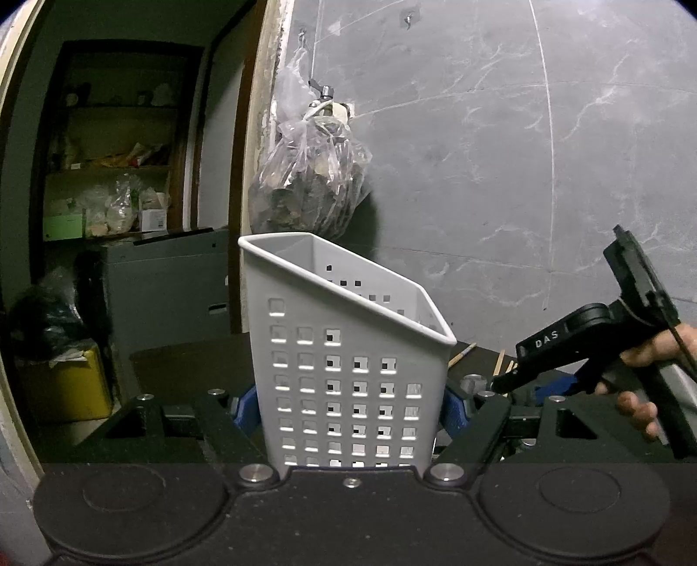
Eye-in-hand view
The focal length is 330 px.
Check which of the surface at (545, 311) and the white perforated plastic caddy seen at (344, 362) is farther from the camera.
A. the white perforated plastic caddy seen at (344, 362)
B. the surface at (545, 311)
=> B
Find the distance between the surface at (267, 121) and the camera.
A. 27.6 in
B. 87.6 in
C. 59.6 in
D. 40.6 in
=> A
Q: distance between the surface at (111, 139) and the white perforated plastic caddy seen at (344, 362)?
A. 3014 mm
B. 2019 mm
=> B
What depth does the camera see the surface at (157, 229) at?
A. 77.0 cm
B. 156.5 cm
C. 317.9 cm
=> B
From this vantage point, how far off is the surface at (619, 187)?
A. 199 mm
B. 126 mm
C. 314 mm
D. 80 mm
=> C
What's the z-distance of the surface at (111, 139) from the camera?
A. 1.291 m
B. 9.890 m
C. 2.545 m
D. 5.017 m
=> A
